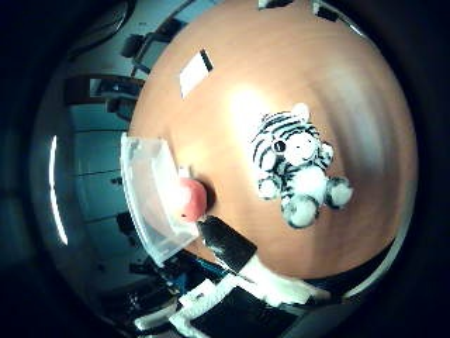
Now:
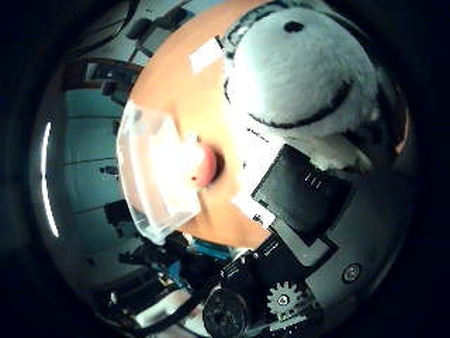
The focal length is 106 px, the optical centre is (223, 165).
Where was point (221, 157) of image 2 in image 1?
[212, 190]
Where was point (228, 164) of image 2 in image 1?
[219, 197]
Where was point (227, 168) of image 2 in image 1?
[218, 201]
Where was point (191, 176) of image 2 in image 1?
[181, 214]
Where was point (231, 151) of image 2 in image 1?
[221, 186]
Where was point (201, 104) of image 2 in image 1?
[192, 132]
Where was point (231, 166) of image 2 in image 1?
[222, 200]
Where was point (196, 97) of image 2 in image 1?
[186, 124]
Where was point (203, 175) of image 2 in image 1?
[192, 212]
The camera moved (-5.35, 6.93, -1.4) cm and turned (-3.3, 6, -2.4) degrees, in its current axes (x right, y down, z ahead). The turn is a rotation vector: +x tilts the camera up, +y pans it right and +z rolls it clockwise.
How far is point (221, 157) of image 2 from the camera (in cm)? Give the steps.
Match in image 1: (212, 190)
Lens distortion: small
Without the rotation = (212, 190) rotated by (3.3, -6, 2.4) degrees = (200, 183)
Disparity in y = 183 - 157 = 26 px
Pixels from centre = 183 - 165 = 18 px
Depth = (focal length * move down - pixels from centre * move ahead) / disparity = (106 * 6.93 - 18 * (-1.4)) / 26 = (734.58 - (-25.2)) / 26 = 759.78 / 26 = 29.2 cm
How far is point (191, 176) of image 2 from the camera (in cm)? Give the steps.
Match in image 1: (181, 214)
Lens distortion: too large to triangulate
Estimated depth ≈ 23.2 cm
